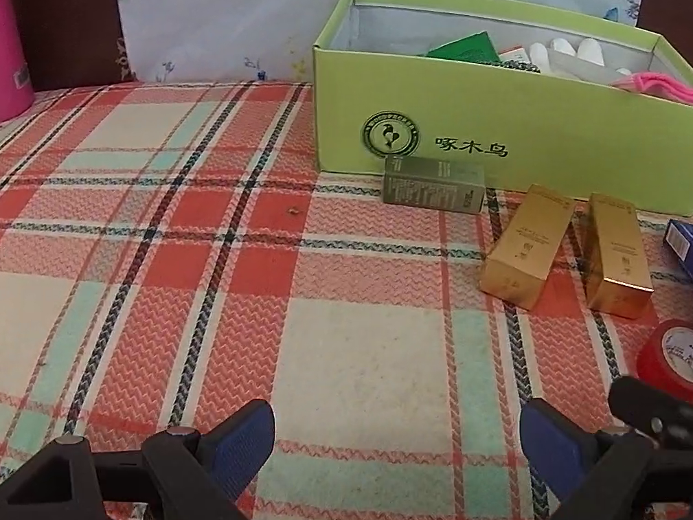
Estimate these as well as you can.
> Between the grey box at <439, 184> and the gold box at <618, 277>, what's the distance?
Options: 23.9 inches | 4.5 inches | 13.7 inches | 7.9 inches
4.5 inches
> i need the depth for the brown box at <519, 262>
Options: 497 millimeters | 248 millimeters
248 millimeters
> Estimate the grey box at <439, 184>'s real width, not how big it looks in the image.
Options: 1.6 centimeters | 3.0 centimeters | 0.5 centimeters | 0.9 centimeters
3.0 centimeters
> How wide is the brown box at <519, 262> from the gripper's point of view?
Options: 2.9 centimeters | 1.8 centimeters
2.9 centimeters
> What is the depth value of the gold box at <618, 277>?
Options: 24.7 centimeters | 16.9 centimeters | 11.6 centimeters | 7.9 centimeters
24.7 centimeters
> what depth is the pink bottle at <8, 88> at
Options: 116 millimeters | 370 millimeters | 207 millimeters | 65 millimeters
370 millimeters
